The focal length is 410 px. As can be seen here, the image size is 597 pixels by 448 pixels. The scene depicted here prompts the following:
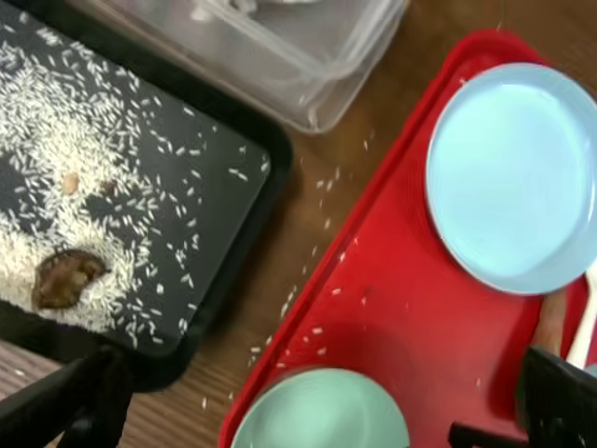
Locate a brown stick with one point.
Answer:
[547,326]

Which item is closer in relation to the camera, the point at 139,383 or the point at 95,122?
the point at 139,383

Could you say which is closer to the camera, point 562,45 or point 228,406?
point 228,406

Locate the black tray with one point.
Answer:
(233,266)

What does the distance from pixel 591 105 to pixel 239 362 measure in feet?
1.155

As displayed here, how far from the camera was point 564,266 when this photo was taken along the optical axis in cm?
32.4

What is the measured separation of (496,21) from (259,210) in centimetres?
26.0

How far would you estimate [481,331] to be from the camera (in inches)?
12.73

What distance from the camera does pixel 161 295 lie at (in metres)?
0.281

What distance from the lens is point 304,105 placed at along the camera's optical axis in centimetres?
29.5

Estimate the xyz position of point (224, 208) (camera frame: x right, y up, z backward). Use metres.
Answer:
(-0.052, 0.011, -0.289)

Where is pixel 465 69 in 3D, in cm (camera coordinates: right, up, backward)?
(13.8, 12.8, -32.4)

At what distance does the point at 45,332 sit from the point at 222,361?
4.40 inches

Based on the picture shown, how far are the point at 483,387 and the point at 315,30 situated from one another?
31.4 centimetres

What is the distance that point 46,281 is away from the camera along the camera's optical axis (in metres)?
0.246

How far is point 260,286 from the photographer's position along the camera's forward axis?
0.296 m

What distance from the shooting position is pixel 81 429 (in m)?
0.084

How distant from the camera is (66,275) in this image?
25.3 cm

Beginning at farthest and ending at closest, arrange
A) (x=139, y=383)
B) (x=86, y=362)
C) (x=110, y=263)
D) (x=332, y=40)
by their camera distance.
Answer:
(x=332, y=40)
(x=110, y=263)
(x=139, y=383)
(x=86, y=362)
